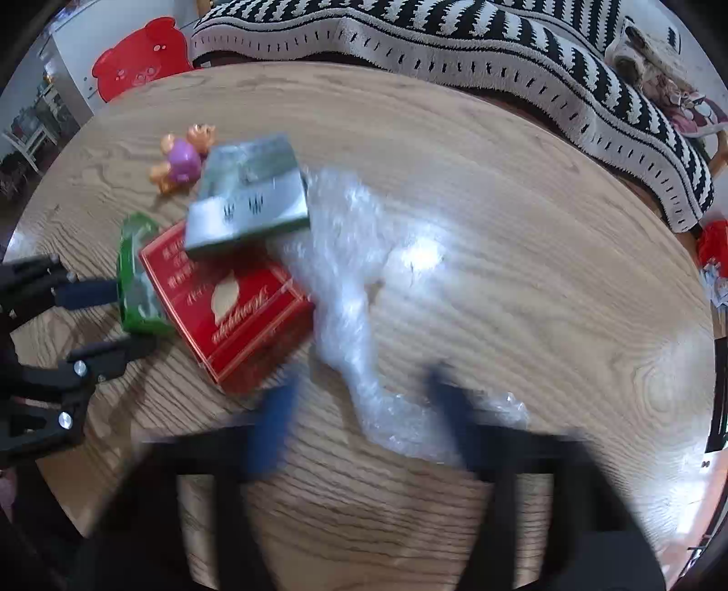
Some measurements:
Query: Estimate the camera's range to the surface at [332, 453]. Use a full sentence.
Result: The surface at [332, 453] appears at a camera distance of 11.4 centimeters.
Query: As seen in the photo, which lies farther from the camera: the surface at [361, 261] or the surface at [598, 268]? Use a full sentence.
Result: Depth comparison of the surface at [361, 261] and the surface at [598, 268]: the farther is the surface at [598, 268].
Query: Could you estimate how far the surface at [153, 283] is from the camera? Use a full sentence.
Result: The surface at [153, 283] sits 11.0 centimeters from the camera.
